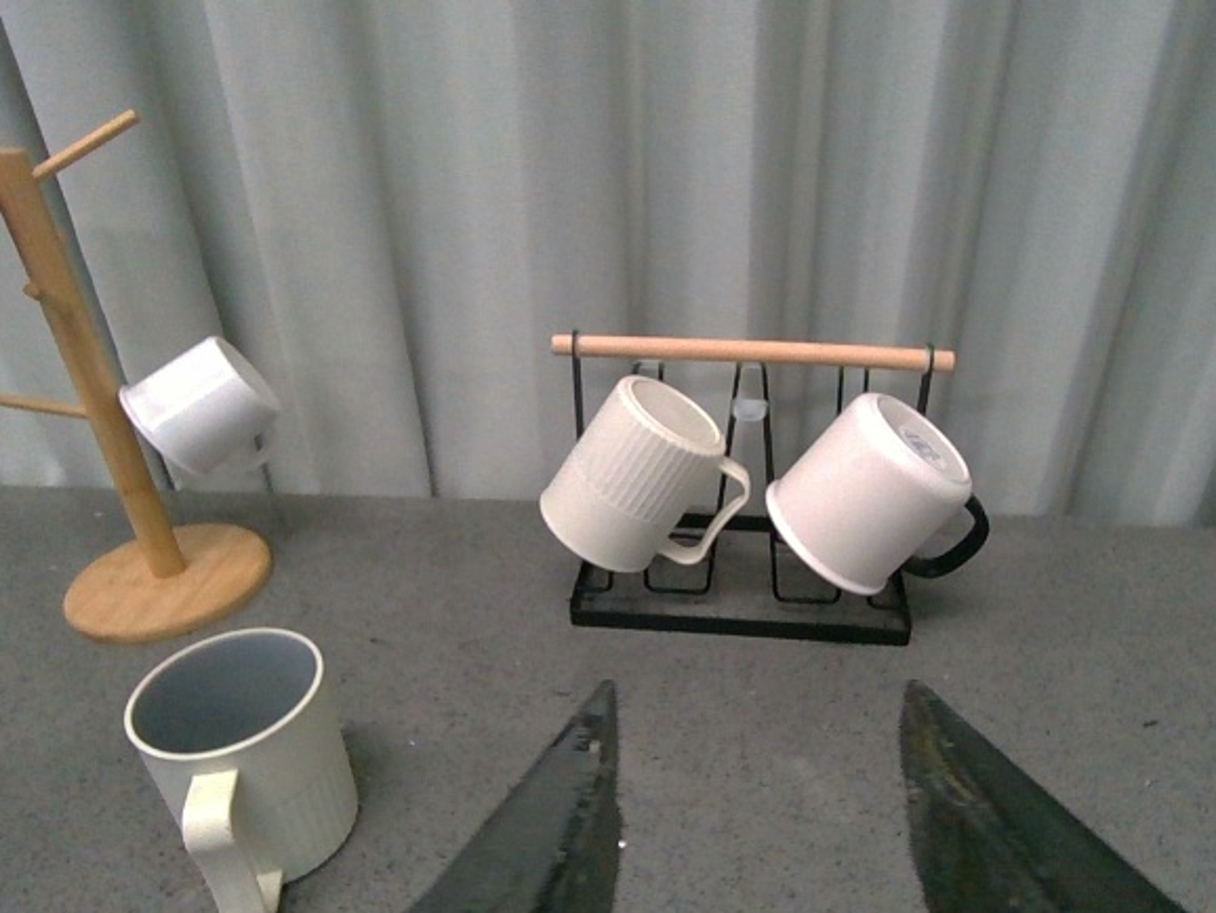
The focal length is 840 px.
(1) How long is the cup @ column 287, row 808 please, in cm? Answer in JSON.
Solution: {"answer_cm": 11.8}
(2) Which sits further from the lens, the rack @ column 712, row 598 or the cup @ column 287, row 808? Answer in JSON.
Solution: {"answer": "rack"}
